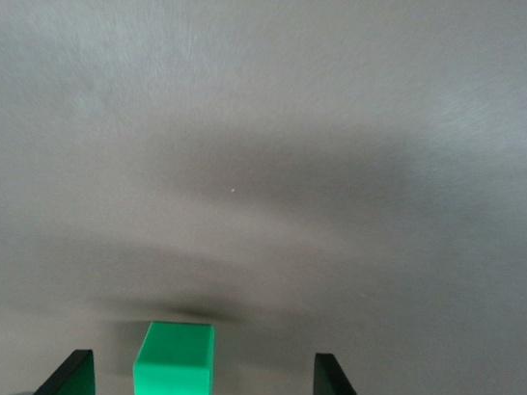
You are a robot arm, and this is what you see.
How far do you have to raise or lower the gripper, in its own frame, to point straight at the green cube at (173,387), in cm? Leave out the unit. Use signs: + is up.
-0.6
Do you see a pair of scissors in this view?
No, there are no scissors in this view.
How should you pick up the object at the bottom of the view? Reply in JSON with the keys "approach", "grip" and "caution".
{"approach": "centre the open fingers around it before closing", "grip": "close on two opposite flat sides", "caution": "close gently so it does not slide or tip"}
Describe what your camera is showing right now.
A bright green block sits on a plain greyish surface at the bottom of the view, with dark gripper fingertips on either side and soft shadows around it.
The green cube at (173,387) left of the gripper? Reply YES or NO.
YES
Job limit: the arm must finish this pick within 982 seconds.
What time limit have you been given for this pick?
The time limit for this pick is 982 seconds.
